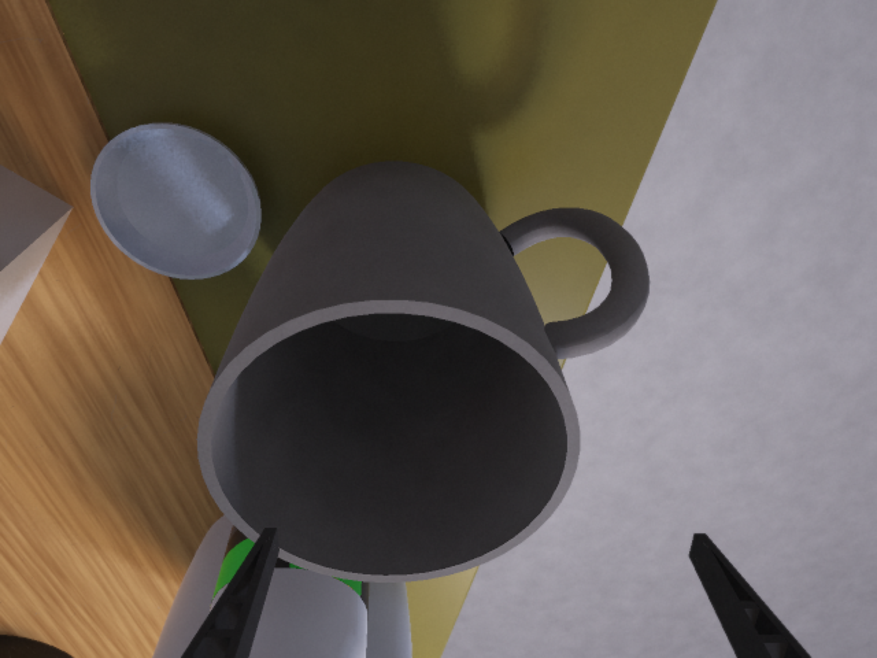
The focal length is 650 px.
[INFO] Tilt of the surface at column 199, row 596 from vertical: 2 deg
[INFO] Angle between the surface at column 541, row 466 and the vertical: 0 deg
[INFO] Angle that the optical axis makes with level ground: 57 deg
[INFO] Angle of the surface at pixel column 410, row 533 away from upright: 0 deg
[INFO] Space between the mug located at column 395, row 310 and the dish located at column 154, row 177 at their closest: 1.1 cm
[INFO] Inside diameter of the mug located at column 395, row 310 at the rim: 8.7 cm
